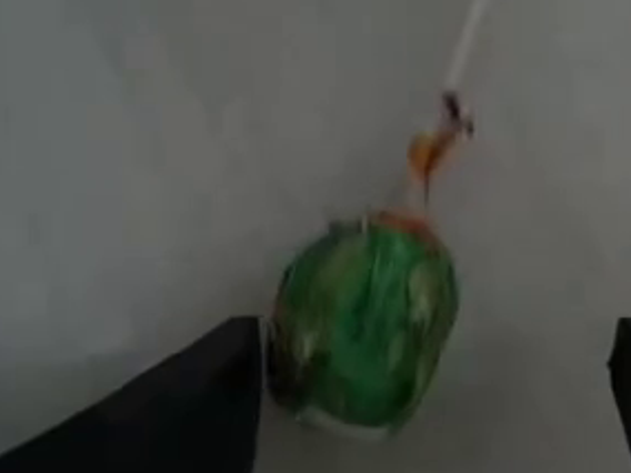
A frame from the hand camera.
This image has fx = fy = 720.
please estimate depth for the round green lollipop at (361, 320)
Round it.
approx. 9 cm
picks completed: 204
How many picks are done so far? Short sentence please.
204 picks have been completed so far.
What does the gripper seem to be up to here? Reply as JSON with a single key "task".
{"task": "picking up a wrapped lollipop"}
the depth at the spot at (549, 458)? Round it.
approx. 12 cm
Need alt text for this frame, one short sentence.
A green wrapped lollipop with a white stick lies on a plain surface near dark gripper fingers.
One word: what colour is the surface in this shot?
Grey
